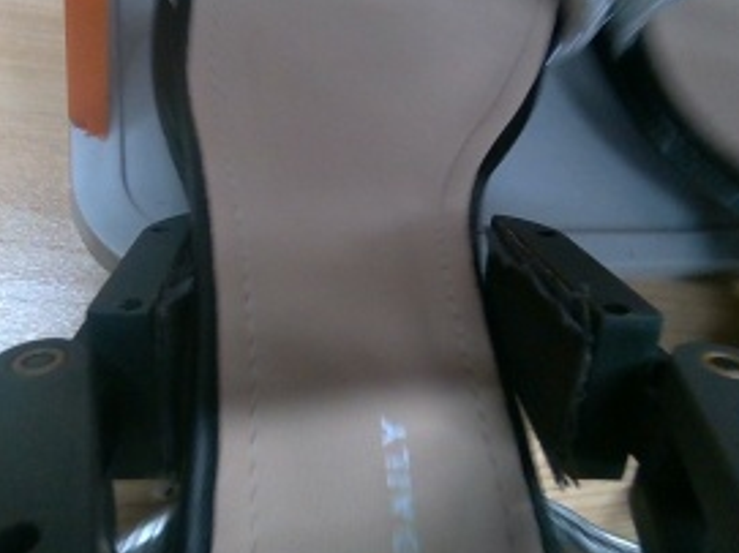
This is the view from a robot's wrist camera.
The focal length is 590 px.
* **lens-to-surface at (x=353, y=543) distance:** 3 in.
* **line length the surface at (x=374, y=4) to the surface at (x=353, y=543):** 3 in.
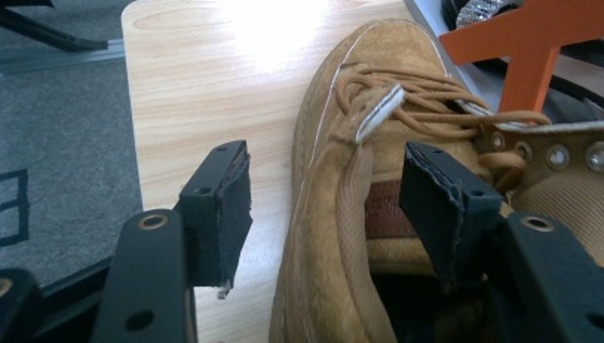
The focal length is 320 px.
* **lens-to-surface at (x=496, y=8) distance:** 11 in.
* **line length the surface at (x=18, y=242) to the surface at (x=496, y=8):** 41 in.
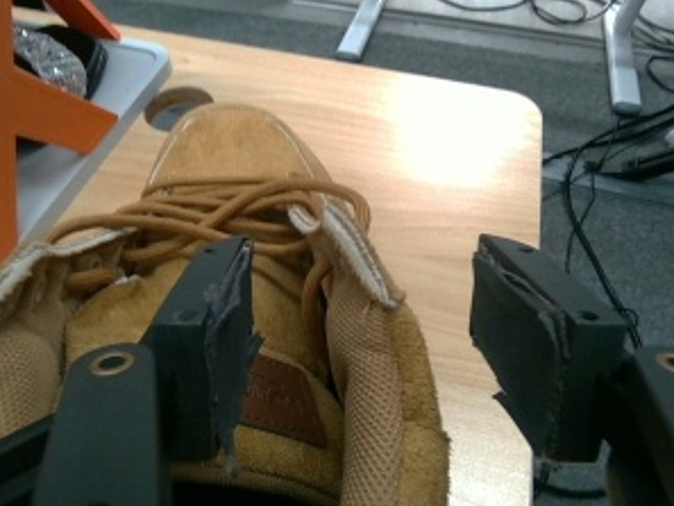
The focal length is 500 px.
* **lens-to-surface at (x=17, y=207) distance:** 10 in.
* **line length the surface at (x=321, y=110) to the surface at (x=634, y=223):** 41 in.
